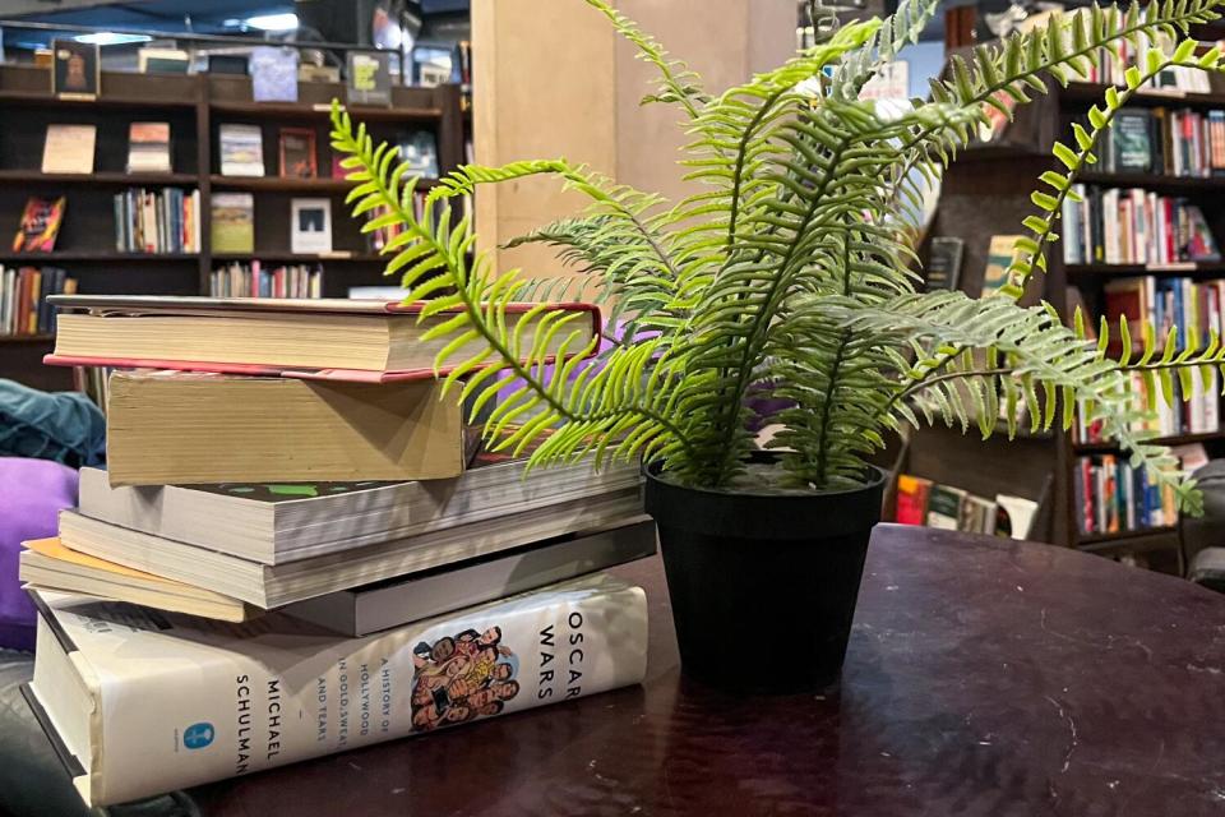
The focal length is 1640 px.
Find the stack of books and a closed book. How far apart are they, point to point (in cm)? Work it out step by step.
Stack of books: pixel (306, 552), depth ≈ 63.1 cm
Closed book: pixel (341, 562), depth ≈ 65.0 cm
Gap in the image plane ≈ 1.2 cm
Depth gap = 65.0 - 63.1 = 1.9 cm
Distance = sqrt(gap in the image plane^2 + depth gap^2) = sqrt(1.2^2 + 1.9^2) = 2.2 cm
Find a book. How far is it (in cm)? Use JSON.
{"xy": [309, 682], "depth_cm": 64.4}
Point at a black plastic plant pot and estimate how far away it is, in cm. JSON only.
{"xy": [762, 580], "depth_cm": 67.8}
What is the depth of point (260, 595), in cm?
62.4
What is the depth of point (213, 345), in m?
0.684
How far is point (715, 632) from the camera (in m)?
0.702
